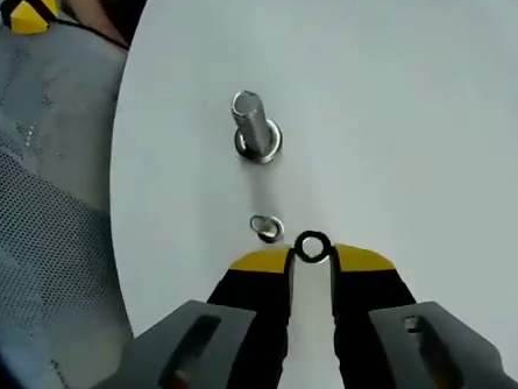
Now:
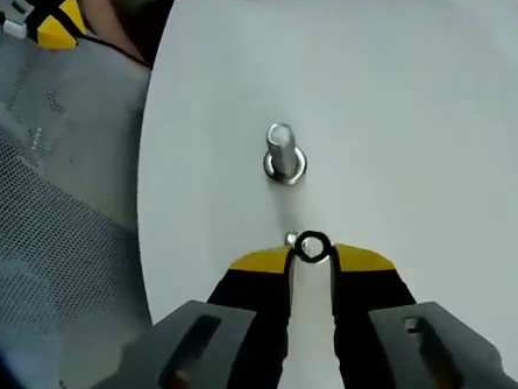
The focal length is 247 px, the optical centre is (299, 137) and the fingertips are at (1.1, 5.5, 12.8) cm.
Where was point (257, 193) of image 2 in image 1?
[228, 174]
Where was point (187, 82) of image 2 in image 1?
[164, 60]
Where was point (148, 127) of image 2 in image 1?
[122, 109]
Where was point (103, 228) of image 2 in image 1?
[87, 221]
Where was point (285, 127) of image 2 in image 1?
[252, 96]
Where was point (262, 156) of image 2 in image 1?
[233, 134]
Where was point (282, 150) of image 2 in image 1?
[251, 123]
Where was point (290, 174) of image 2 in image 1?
[264, 150]
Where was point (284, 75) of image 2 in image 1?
[263, 49]
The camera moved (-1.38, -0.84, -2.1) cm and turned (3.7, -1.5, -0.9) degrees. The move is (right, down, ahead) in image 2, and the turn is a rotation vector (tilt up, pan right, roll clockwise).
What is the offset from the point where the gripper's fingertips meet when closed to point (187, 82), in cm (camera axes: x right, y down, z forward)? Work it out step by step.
Same point in image 1: (164, 60)
Lens distortion: too large to triangulate
Depth ≈ 28.5 cm
Right of the camera ≈ -14.2 cm
Down from the camera ≈ -7.1 cm
From the fingertips = (right, down, depth) − fingertips = (-14.2, -7.1, 28.5) − (1.1, 5.5, 12.8) = (-15.3, -12.6, 15.7) cm
Would closing now pinch that exact spot? no
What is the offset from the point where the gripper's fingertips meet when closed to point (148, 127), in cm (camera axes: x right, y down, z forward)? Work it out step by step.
Same point in image 1: (122, 109)
Lens distortion: too large to triangulate
Depth ≈ 25.3 cm
Right of the camera ≈ -18.0 cm
Down from the camera ≈ -1.2 cm
From the fingertips = (right, down, depth) − fingertips = (-18.0, -1.2, 25.3) − (1.1, 5.5, 12.8) = (-19.1, -6.7, 12.5) cm
Would closing now pinch that exact spot? no
